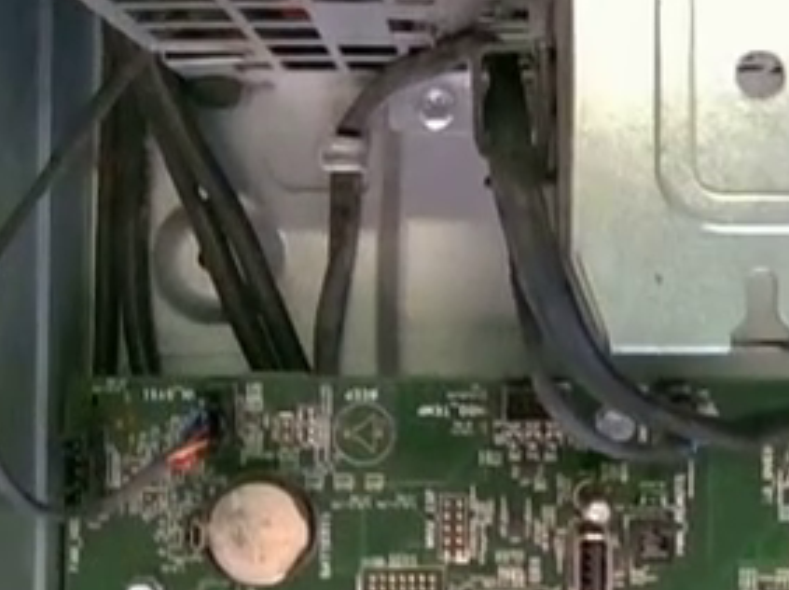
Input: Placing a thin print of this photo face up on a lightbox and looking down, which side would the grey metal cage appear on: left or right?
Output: right
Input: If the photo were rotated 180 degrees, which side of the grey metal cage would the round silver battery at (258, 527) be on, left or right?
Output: right
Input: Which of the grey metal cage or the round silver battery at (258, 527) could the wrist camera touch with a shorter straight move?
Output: the grey metal cage
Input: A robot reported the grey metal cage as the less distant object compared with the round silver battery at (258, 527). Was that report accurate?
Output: yes
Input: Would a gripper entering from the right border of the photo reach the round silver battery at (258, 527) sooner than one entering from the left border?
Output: no
